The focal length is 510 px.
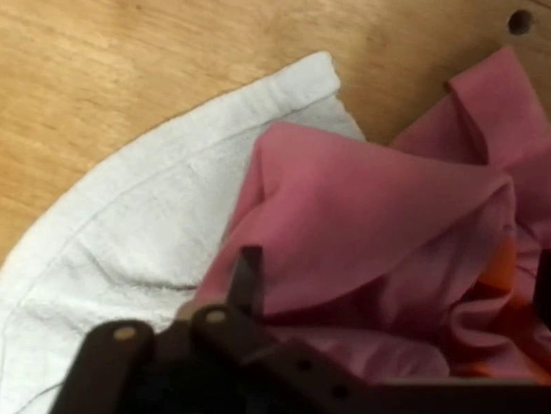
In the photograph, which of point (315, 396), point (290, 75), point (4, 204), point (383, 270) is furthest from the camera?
point (4, 204)

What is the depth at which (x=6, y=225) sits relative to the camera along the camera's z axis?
0.223m

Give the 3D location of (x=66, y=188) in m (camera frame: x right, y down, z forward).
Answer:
(-0.087, -0.008, 0.218)

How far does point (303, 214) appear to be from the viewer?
17.8cm

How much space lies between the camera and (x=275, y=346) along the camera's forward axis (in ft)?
0.323

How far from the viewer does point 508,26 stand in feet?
0.623

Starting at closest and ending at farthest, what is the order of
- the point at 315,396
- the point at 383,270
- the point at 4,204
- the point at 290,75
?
the point at 315,396
the point at 383,270
the point at 290,75
the point at 4,204

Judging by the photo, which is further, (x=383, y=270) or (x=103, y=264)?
(x=103, y=264)

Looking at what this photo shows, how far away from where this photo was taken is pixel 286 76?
199mm

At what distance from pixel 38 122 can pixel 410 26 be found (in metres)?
0.152

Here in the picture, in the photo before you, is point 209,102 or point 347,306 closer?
point 347,306

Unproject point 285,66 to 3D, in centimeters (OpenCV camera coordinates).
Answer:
(0.4, -5.5, 19.9)

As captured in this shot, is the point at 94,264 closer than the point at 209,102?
No

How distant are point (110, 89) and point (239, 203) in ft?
0.223

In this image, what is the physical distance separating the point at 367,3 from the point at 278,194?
8.0 centimetres

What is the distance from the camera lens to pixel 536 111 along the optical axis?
0.186m

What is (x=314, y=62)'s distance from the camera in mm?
197

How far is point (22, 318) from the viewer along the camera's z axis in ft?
0.763

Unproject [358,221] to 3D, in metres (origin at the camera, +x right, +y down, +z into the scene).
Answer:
(0.029, 0.005, 0.176)

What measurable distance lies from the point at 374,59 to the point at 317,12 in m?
0.028

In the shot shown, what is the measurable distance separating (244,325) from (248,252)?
40 millimetres

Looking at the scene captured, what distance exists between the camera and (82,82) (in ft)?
0.670

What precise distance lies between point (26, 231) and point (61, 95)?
0.061 metres
